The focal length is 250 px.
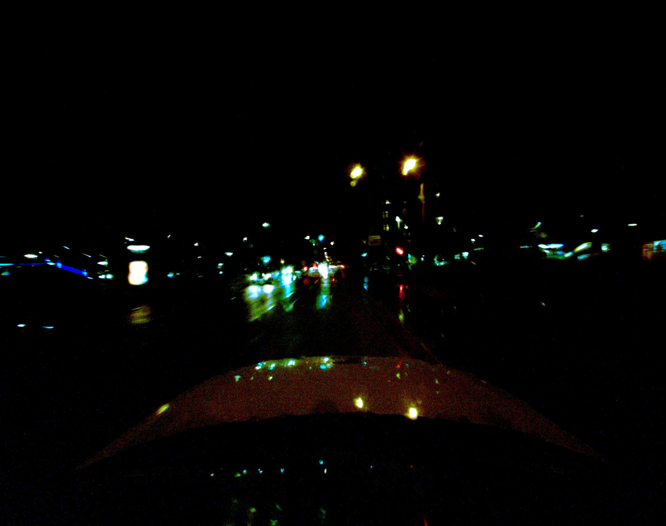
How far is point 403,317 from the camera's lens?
6547mm

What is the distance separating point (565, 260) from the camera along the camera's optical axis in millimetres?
34178

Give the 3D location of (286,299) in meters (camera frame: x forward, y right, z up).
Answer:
(10.61, -2.20, -1.59)

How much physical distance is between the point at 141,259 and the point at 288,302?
1634 centimetres

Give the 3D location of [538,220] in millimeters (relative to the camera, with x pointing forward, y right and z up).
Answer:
(56158, 45170, 9130)

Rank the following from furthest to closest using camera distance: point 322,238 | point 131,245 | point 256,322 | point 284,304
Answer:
point 322,238 → point 131,245 → point 284,304 → point 256,322

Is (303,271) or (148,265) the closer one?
(148,265)

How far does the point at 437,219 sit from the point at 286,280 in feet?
153

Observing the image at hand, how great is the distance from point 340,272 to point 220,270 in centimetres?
1886

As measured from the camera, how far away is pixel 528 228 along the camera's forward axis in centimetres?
5292

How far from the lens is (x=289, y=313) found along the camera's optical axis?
293 inches

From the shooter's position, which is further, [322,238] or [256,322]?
[322,238]

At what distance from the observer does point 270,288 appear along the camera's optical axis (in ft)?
76.2

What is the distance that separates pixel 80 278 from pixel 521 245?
7442 cm

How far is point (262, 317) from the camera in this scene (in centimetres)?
696

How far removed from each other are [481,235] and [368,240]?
4433 cm

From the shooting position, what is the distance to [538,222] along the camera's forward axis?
5593 centimetres

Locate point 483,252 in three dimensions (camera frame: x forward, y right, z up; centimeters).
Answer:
(6812, 3986, 239)

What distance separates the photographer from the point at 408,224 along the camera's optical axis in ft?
209

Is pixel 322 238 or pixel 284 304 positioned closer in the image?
pixel 284 304

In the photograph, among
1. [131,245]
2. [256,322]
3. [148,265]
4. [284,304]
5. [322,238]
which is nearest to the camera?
[256,322]

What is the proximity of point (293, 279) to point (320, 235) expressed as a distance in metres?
12.4

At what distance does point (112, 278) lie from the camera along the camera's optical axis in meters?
36.7
